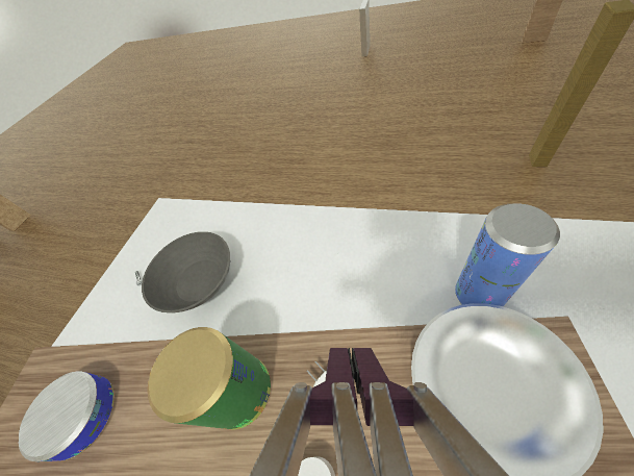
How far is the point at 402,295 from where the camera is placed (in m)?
0.353

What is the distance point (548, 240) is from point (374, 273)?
195mm

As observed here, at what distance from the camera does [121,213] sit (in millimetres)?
2083

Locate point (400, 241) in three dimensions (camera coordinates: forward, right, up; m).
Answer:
(0.400, 0.118, -0.004)

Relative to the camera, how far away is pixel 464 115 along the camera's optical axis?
2017 millimetres

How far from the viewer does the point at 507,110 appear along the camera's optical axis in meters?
1.958

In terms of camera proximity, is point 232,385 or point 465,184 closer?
point 232,385

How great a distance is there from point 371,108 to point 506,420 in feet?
7.773

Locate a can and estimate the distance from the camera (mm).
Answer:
(207, 381), 225 mm

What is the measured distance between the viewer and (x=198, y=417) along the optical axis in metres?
0.215

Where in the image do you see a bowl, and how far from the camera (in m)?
(513, 392), 0.270 m

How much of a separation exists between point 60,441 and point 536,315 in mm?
521

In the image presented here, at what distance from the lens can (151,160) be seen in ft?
7.972

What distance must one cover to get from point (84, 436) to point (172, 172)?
2.287m

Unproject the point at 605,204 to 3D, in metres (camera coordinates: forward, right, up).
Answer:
(1.402, 1.435, 0.166)

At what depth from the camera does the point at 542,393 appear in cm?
26.2

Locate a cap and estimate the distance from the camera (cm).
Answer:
(315, 475), 24.5 cm

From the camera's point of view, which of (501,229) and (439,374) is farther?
(439,374)

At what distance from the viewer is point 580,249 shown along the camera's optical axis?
13.58 inches

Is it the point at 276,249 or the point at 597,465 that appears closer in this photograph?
the point at 597,465
